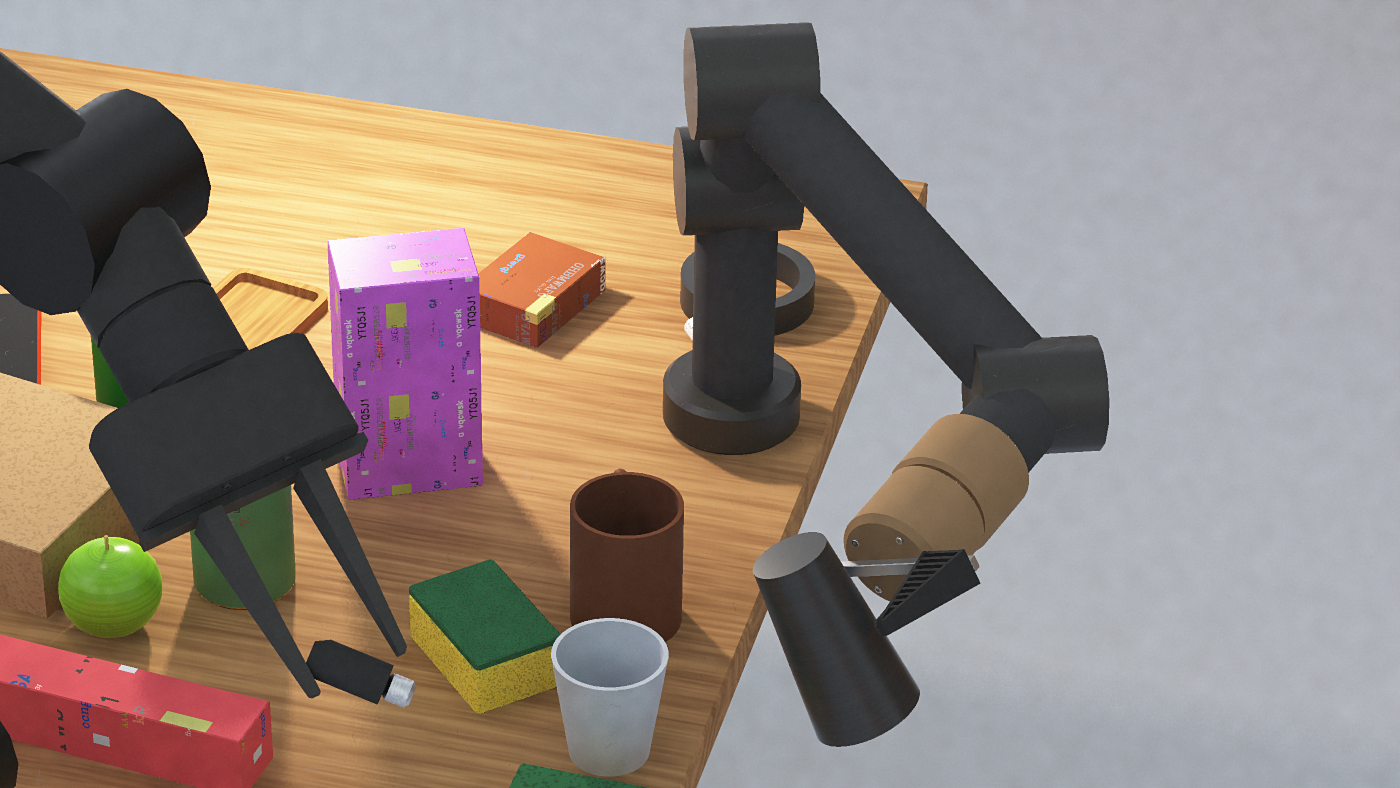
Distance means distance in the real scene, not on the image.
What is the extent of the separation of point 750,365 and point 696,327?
0.147ft

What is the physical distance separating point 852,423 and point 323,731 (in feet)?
6.533

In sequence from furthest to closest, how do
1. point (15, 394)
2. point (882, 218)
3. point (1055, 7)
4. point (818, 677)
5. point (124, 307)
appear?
point (1055, 7) → point (15, 394) → point (882, 218) → point (818, 677) → point (124, 307)

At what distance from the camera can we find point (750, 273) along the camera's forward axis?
2.505 meters

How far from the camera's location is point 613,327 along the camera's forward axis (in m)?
2.696

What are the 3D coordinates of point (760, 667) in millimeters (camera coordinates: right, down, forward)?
(63, 284, 3878)

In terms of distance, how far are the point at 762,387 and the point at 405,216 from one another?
1.274 ft

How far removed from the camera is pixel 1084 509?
4.122 metres

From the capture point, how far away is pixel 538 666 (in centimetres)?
233.1

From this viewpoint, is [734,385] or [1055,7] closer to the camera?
[734,385]

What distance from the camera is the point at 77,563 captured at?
7.733 feet

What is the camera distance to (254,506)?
7.753 ft

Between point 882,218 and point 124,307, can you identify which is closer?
point 124,307

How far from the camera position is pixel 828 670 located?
2.161 meters

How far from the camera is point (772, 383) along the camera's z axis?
8.455ft

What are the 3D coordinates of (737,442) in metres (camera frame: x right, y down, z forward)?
(0.026, 0.033, 2.555)

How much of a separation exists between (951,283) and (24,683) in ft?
2.038
